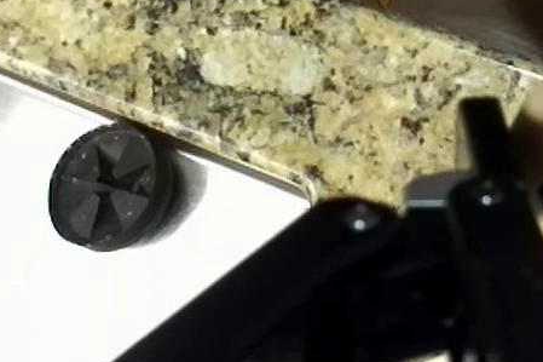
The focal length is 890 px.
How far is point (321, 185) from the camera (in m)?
0.414
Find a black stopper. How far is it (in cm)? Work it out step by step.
Location: (115, 177)
Opposite edges: (50, 187), (174, 187)
Apparent span = 174 − 50 = 124 px
Physical span ≈ 8.4 cm
Depth = focal length × physical span / apparent span = 890 × 8.4 / 124 = 60.3 cm
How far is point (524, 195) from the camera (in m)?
0.130
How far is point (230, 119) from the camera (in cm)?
43.1
